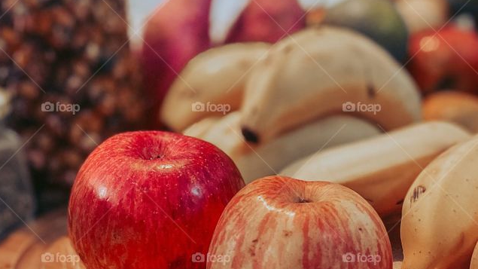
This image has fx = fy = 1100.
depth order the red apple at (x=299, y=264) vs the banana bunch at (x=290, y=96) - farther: the banana bunch
